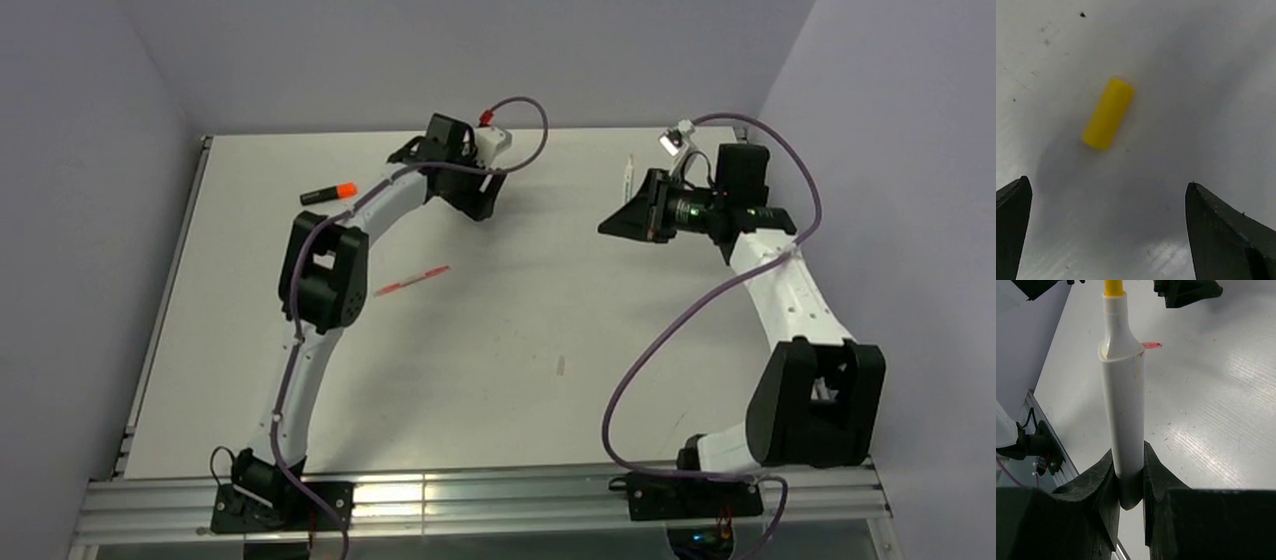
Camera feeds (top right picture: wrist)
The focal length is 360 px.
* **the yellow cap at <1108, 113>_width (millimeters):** 13
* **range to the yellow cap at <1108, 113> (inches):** 6
